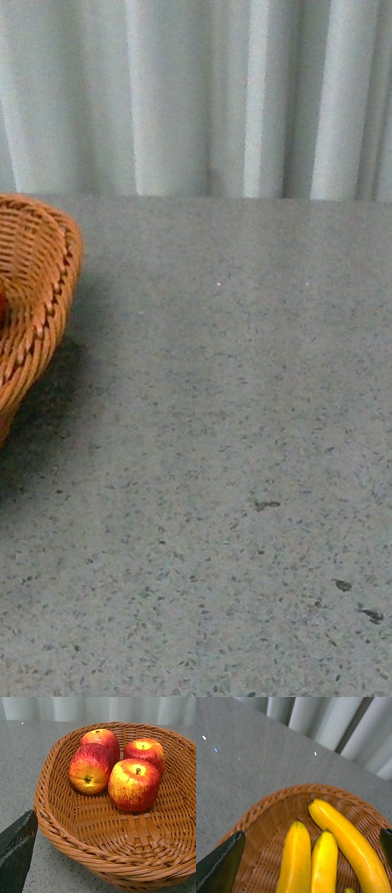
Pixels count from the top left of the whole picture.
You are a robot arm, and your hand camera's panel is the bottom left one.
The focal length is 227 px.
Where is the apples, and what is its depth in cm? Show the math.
Position in the image: (135, 785)
Edges: (127, 811), (140, 758)
Size in pixels = sqrt((140 - 127)^2 + (811 - 758)^2) = 55 px
True size: about 7.2 cm
Depth = focal length * true size / size in pixels = 227 * 7.2 / 55 = 29.7 cm
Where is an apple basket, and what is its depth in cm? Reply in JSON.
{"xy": [182, 837], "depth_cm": 27.1}
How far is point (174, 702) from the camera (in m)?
0.647
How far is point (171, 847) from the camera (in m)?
0.258
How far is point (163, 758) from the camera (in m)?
0.354
